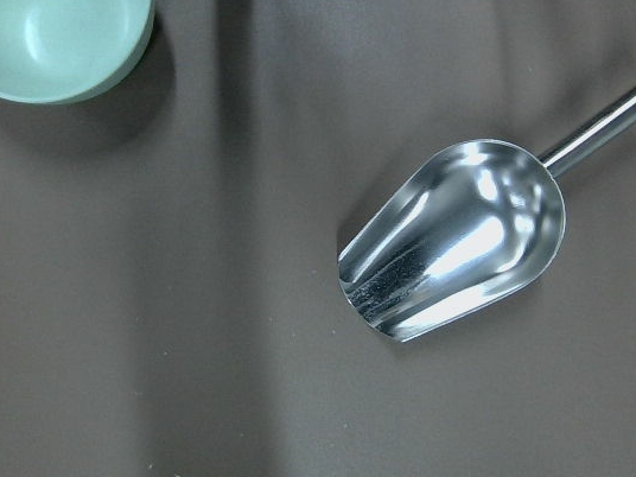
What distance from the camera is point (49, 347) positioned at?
0.378 metres

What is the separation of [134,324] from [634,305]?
0.341 metres

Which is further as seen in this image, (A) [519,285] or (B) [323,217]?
(B) [323,217]

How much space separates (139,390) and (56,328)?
7.1 cm

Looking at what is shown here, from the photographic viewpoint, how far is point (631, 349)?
37.1cm

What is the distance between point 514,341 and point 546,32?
0.705 feet

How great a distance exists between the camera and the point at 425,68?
1.239ft

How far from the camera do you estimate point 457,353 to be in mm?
373

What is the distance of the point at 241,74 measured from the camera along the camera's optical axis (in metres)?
0.380

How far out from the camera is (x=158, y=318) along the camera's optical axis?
0.377 m

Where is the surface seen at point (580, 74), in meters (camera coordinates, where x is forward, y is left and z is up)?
(0.376, -0.183, 0.114)

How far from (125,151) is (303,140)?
123 mm

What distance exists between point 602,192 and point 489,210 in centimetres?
9.1

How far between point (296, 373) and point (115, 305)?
0.431ft

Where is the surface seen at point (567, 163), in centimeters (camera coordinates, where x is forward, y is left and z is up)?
(33.7, -15.5, 4.7)

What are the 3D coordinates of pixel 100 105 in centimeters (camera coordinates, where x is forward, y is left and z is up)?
(38.1, 15.1, 9.3)

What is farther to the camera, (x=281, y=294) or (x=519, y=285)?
(x=281, y=294)

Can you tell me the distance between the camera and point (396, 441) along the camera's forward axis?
1.222 feet

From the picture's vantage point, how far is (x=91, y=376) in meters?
0.377

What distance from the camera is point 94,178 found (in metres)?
0.380
